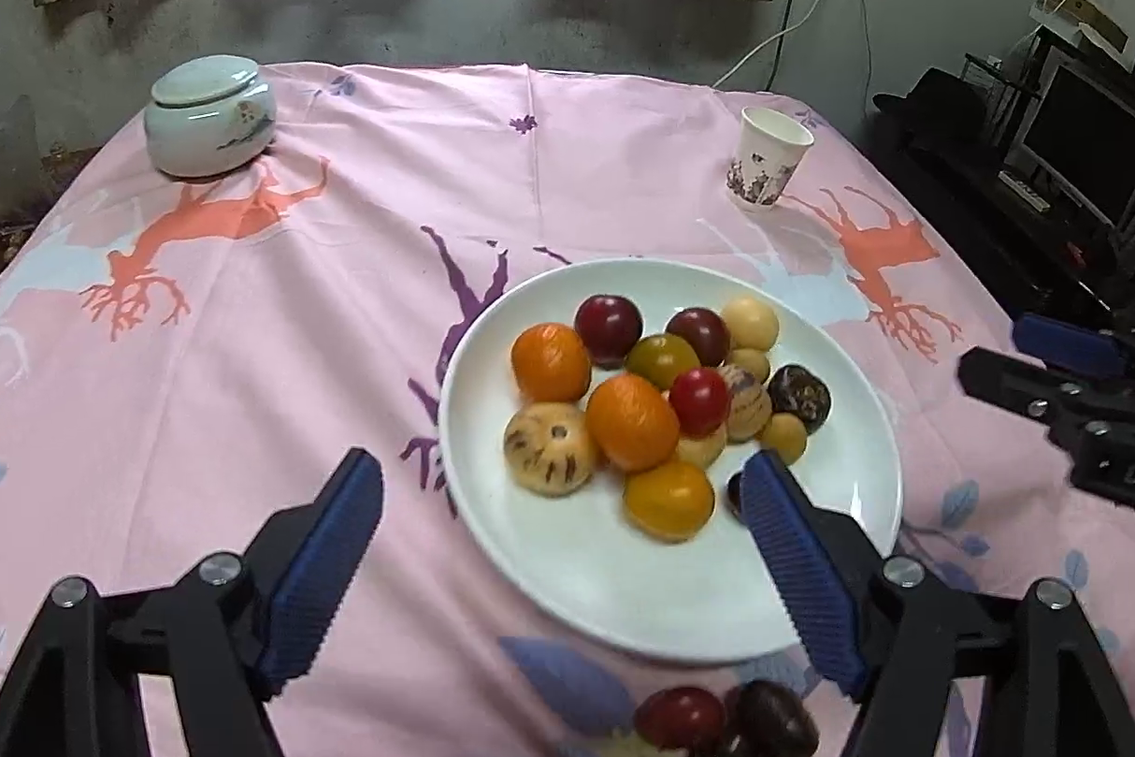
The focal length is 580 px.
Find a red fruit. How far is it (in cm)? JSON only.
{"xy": [697, 394], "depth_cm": 26.6}
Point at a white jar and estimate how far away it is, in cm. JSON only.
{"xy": [209, 115], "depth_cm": 41.5}
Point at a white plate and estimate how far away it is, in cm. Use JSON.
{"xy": [702, 601], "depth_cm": 23.9}
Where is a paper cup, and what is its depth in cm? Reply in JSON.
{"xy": [770, 149], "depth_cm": 47.1}
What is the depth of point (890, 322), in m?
0.415
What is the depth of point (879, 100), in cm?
118.2
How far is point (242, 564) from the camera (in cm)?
7.2
